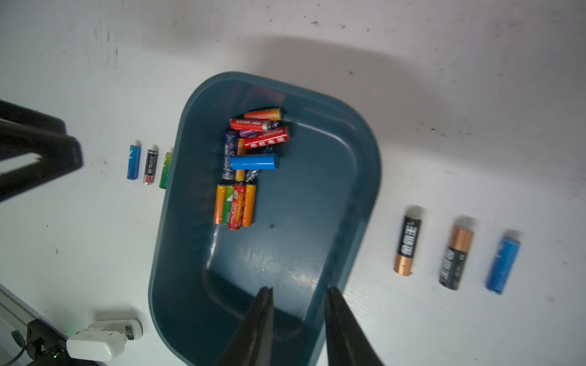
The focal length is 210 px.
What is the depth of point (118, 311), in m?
0.307
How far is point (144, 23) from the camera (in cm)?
24.8
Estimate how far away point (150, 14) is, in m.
0.244
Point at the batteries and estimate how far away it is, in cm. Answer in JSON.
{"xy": [247, 165], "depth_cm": 20.3}
